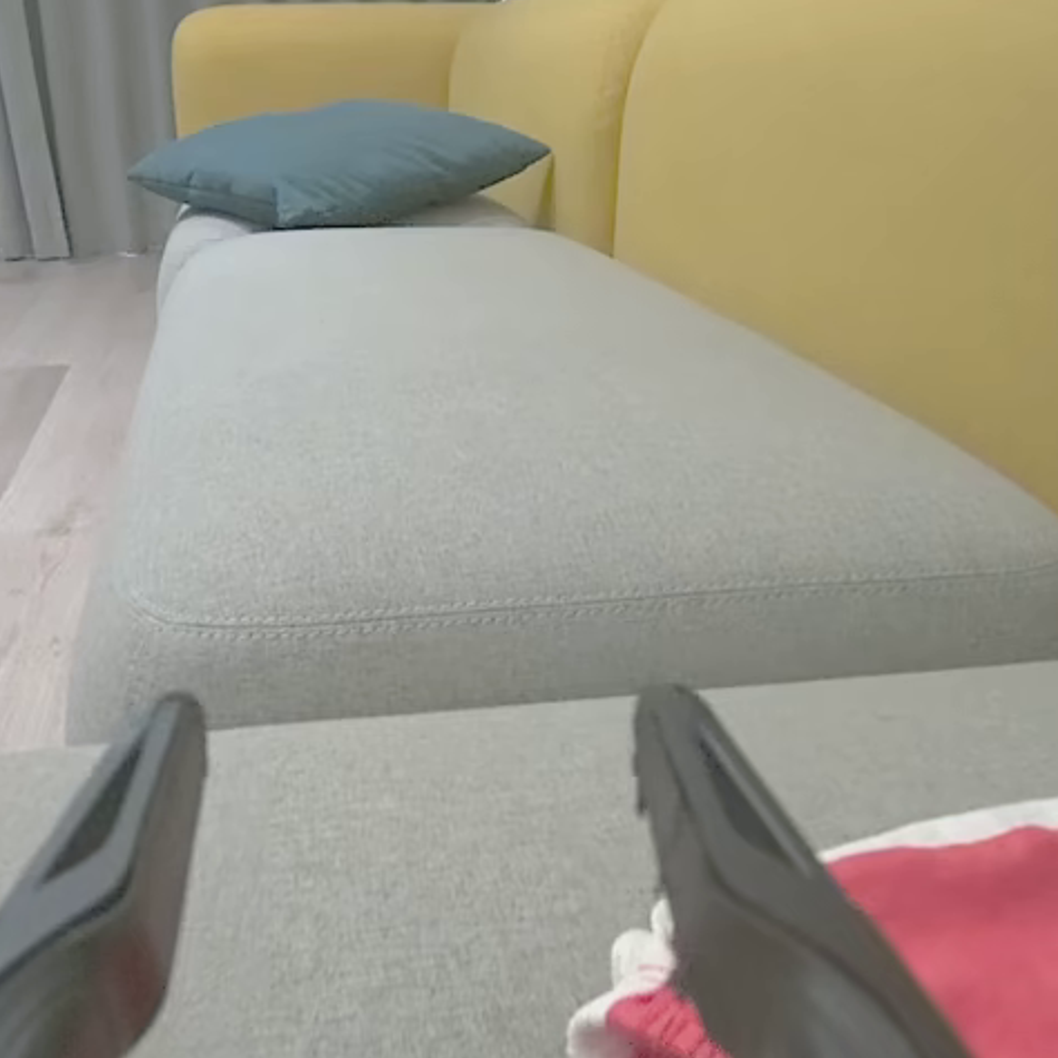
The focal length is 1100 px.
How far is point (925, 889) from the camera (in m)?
0.236
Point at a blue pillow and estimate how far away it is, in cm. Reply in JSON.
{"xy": [349, 164], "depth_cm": 151.3}
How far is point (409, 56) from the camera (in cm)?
250.8
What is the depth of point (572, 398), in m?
0.693
